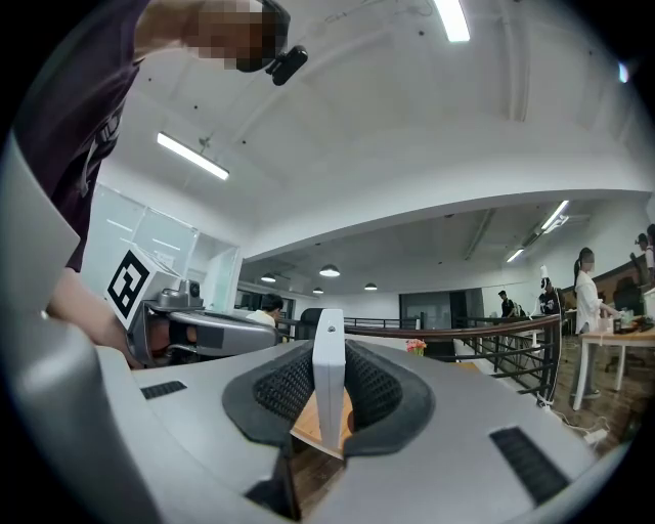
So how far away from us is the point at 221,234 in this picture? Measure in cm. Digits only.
325.5
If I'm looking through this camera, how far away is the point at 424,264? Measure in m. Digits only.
6.341
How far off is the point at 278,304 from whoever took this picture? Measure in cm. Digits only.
157.2
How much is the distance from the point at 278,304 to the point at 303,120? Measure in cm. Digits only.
294.9
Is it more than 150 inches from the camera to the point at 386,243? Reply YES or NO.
YES
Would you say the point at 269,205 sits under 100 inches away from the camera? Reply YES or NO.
NO
